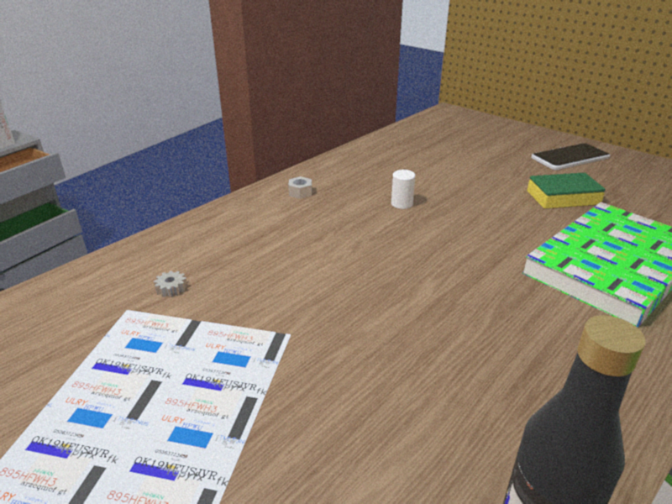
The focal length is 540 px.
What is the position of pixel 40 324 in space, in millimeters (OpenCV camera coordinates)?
(-352, 87, 650)

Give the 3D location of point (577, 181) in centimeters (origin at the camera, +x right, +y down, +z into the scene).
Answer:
(40.5, -11.9, 91.3)

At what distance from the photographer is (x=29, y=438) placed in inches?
20.19

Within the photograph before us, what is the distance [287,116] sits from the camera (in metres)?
2.05

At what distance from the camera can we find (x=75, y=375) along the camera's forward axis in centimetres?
58.0

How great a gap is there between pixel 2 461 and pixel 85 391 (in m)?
0.09

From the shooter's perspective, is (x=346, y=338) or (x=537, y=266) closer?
(x=346, y=338)

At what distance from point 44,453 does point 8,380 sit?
11.9cm

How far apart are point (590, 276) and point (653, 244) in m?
0.14

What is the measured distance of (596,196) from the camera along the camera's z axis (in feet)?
2.93

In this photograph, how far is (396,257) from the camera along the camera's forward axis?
0.77m

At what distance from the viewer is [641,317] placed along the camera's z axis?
63.8cm

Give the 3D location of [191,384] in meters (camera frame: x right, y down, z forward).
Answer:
(-0.151, 0.139, 0.570)

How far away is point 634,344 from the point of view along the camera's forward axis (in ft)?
0.94

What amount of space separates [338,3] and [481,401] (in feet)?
6.01

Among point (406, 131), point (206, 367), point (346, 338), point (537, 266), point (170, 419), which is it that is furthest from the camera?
point (406, 131)

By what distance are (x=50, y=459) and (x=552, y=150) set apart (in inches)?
38.58

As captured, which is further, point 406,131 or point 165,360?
point 406,131

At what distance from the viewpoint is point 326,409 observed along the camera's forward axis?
0.54 metres

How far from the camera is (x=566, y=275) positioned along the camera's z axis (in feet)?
2.27

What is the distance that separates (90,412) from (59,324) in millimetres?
159

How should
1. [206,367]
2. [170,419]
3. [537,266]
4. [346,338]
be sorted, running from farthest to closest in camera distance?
[537,266] → [346,338] → [206,367] → [170,419]

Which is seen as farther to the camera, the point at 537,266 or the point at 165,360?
the point at 537,266
